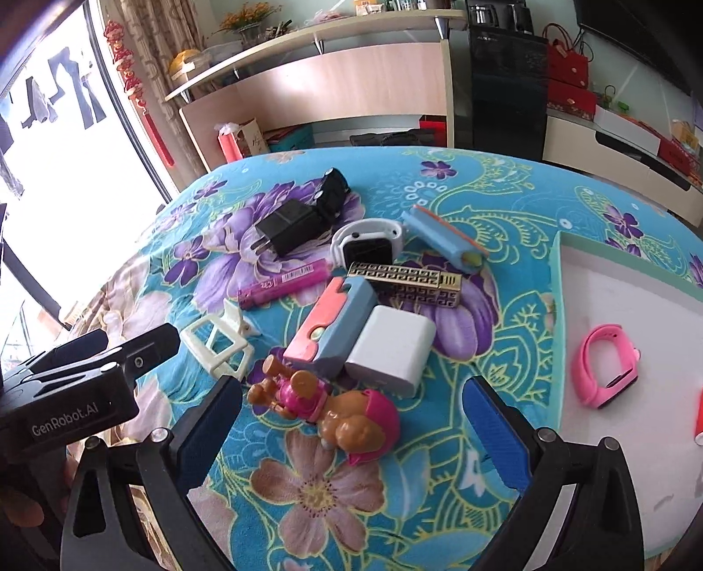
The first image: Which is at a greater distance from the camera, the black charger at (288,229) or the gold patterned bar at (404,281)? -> the black charger
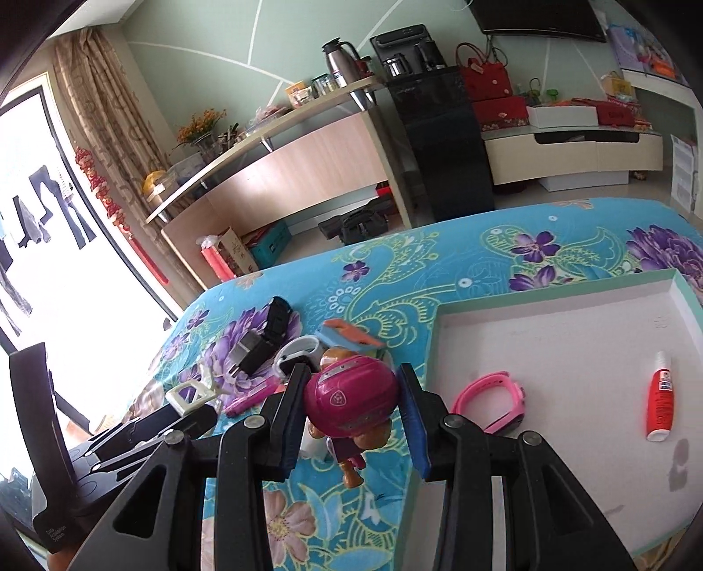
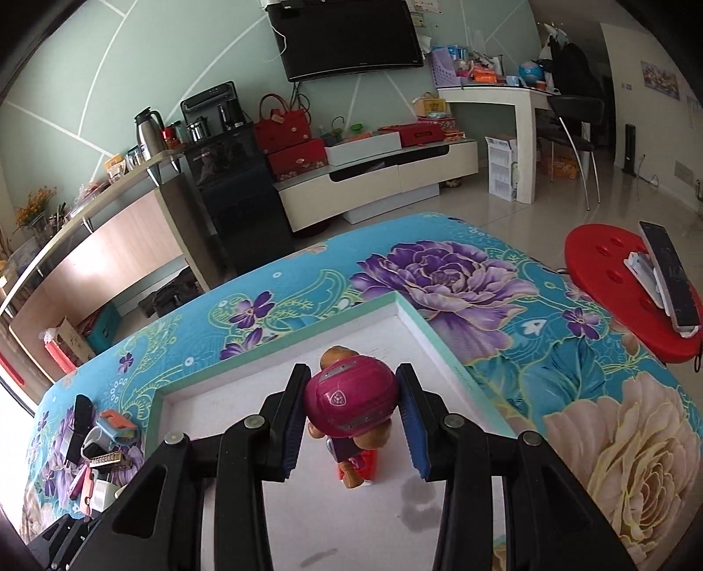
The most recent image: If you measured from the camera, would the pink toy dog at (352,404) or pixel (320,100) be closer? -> the pink toy dog at (352,404)
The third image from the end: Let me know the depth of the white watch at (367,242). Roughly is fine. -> 19 centimeters
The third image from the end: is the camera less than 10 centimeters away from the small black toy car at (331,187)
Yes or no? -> no
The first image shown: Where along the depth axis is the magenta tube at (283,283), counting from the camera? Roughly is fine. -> 21 centimeters
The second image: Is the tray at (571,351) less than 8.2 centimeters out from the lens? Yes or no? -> no
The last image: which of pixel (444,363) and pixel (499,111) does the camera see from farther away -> pixel (499,111)
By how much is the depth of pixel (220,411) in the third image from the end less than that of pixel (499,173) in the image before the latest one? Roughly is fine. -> 93 centimeters
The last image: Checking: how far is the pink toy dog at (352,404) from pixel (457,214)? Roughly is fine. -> 151 centimeters
